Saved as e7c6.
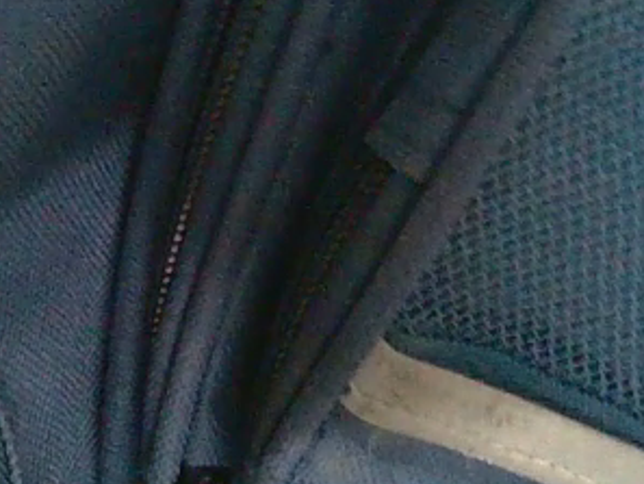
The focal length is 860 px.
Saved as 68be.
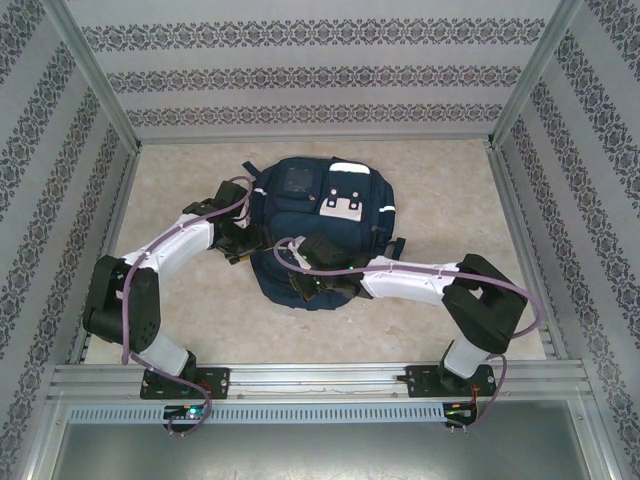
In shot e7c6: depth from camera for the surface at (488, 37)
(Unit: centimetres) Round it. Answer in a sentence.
It's about 9 centimeters away.
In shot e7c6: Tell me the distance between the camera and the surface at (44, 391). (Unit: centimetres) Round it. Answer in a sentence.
The camera is 10 centimeters from the surface at (44, 391).
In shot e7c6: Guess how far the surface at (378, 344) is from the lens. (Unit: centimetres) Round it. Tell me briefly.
Estimated at 10 centimeters.
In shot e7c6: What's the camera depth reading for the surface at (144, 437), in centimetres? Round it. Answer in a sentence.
I'd estimate 11 centimeters.
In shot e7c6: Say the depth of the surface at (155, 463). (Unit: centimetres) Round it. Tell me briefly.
10 centimeters or so.
